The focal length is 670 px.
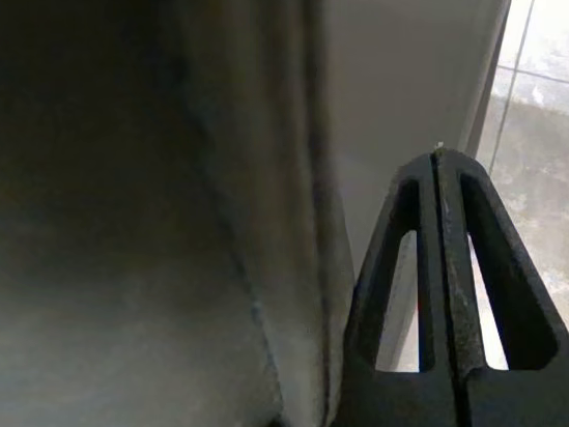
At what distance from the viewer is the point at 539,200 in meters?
0.912

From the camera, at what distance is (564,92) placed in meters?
1.021

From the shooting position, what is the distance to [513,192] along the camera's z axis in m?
0.924

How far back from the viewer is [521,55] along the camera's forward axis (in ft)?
3.525

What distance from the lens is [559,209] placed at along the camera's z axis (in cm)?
90.3

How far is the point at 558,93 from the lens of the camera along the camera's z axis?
1.022 metres
